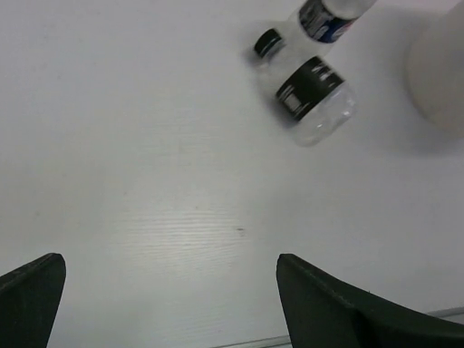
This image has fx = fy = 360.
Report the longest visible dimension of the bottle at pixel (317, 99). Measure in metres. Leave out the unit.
0.134
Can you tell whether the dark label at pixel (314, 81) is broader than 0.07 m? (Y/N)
N.
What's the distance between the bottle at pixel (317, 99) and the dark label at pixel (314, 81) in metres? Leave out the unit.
0.019
